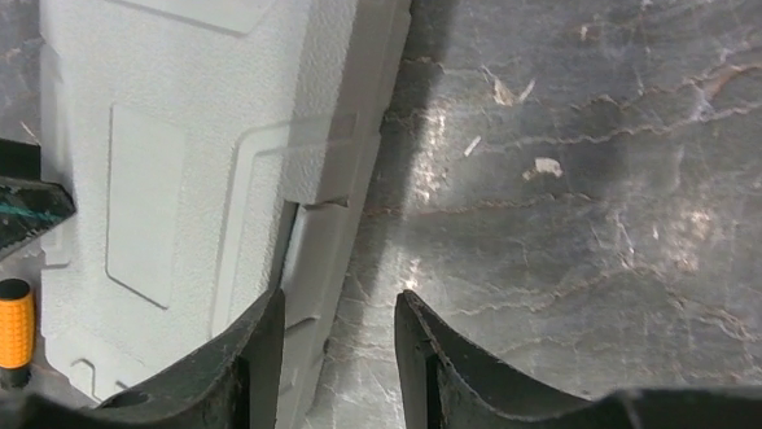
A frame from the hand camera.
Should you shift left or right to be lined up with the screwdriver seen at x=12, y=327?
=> Left for the screwdriver seen at x=12, y=327.
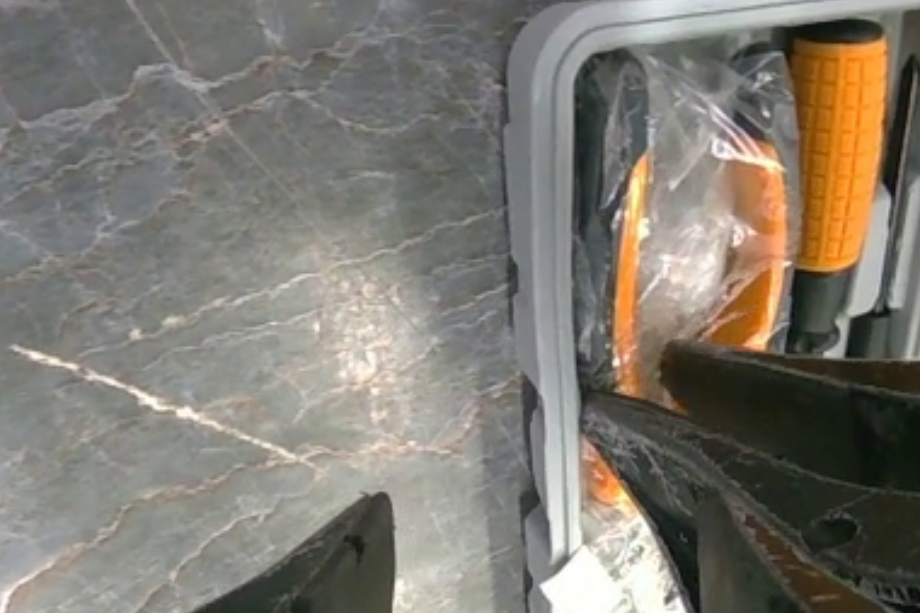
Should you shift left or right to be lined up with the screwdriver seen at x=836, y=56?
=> Right for the screwdriver seen at x=836, y=56.
